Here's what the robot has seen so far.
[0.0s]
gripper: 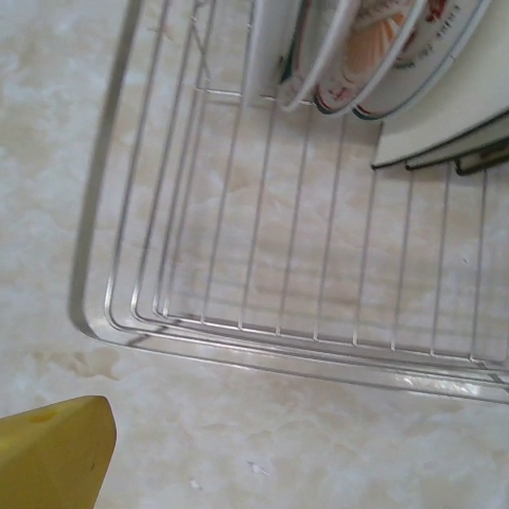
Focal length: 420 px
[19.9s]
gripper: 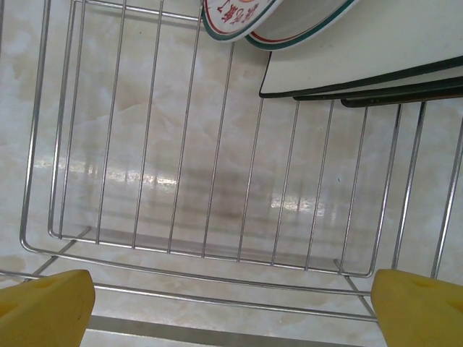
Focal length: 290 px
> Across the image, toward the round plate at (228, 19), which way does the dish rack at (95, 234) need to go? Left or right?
Right
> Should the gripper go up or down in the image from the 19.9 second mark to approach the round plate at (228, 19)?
Up
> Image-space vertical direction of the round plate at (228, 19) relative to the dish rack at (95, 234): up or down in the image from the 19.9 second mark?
Up
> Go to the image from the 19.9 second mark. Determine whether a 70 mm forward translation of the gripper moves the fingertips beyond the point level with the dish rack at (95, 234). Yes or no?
No
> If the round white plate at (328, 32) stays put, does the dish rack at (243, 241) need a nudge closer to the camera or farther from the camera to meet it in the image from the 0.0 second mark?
Closer
